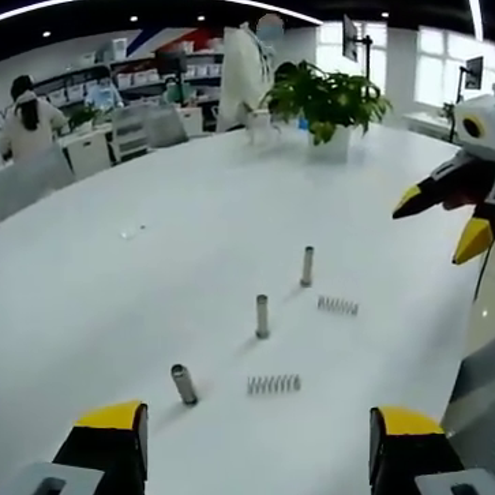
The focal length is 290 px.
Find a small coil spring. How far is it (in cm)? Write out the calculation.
Position in the image: (258, 383)
Endpoints: (247, 386), (300, 383)
Apparent size = sqrt((300 - 247)^2 + (386 - 383)^2) = 53 px
Actual size ≈ 5.4 cm
Depth = focal length * actual size / apparent size = 290 * 5.4 / 53 = 29.5 cm
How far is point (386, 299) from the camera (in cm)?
37.1
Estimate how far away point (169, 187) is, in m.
0.721
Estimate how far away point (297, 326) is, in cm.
34.1
